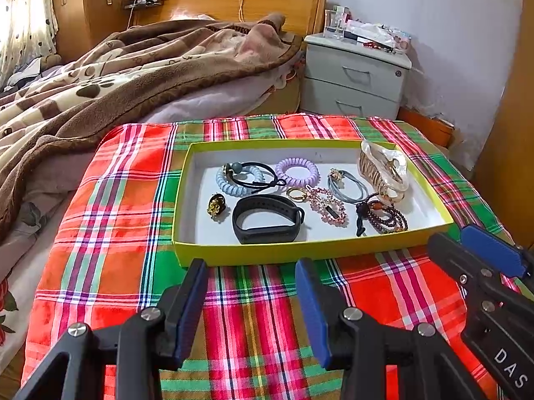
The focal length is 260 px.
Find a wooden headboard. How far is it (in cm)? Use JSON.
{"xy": [301, 2], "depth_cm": 98.4}
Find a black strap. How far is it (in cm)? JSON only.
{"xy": [264, 234], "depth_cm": 21.4}
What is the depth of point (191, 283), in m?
0.096
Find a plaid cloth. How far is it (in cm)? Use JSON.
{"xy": [250, 390], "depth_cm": 13.8}
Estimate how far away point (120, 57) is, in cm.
87.1
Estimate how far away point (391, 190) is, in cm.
25.4
